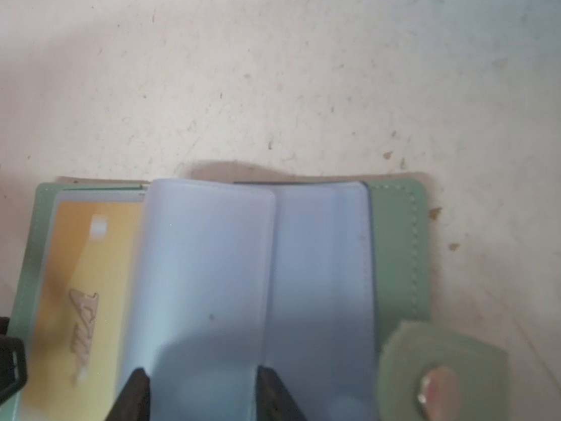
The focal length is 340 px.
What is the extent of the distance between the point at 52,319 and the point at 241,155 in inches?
3.90

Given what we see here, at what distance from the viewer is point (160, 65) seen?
0.473ft

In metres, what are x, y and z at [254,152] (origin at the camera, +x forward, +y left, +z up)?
(0.125, 0.010, 0.020)

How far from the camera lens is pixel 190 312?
0.341ft

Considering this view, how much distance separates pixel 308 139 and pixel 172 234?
0.182 ft

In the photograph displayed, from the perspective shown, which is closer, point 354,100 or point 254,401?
point 254,401

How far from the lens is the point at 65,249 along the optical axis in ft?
0.42

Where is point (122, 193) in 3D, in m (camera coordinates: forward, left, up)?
(0.126, 0.064, 0.006)

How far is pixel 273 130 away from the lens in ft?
0.41

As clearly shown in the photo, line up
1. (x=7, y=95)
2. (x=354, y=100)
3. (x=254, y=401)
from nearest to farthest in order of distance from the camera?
(x=254, y=401)
(x=354, y=100)
(x=7, y=95)

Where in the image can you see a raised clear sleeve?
[206,258]

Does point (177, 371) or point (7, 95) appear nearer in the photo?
point (177, 371)

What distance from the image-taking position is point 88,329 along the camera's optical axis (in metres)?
0.12

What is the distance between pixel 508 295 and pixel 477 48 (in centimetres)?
6.6

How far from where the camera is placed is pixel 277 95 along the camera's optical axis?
0.13m

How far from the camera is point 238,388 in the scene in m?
0.10

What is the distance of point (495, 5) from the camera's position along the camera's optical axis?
0.12 m

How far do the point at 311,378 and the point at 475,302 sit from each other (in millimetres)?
46
